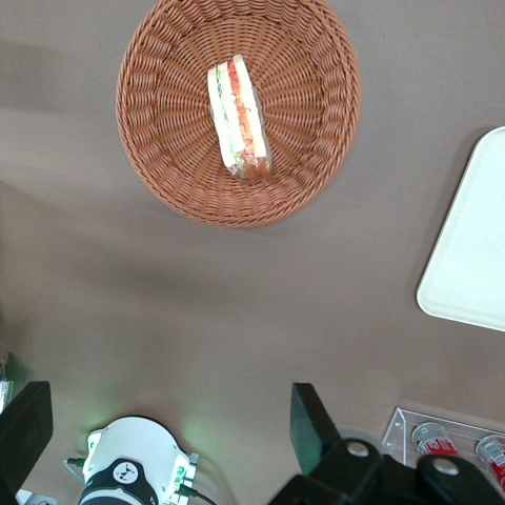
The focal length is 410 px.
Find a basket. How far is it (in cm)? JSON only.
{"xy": [172, 159], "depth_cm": 56.0}
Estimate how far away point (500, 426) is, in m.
0.638
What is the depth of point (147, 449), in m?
0.661
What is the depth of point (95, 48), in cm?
53.5
